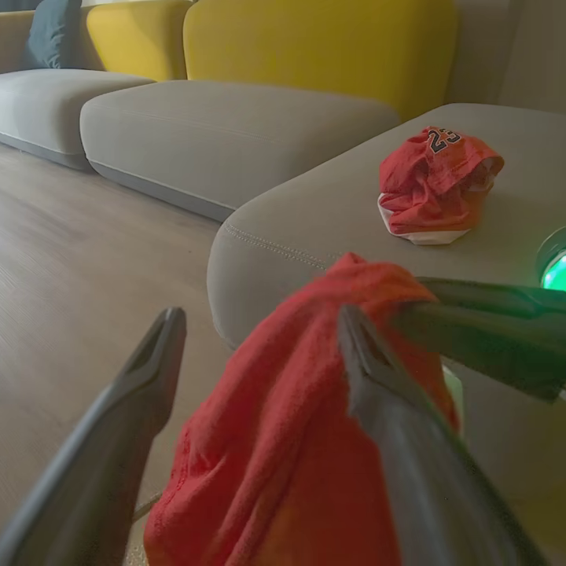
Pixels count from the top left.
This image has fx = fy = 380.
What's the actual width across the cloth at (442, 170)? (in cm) Around 13.8 centimeters across.
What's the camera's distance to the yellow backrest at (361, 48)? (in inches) The depth is 49.1 inches.
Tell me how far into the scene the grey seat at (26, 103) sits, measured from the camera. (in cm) Roughly 167.6 centimeters.
